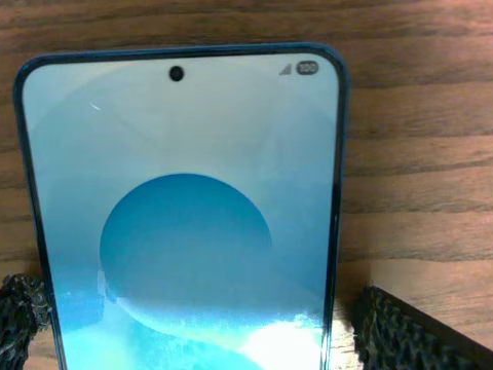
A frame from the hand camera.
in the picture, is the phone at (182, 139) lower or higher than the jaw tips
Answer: Higher.
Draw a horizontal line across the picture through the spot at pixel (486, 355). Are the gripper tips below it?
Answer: No.
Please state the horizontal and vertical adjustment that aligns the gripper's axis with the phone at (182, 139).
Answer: Left: 0.3 centimetres, up: 4.7 centimetres.
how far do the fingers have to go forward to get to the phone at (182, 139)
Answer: 0.5 centimetres.
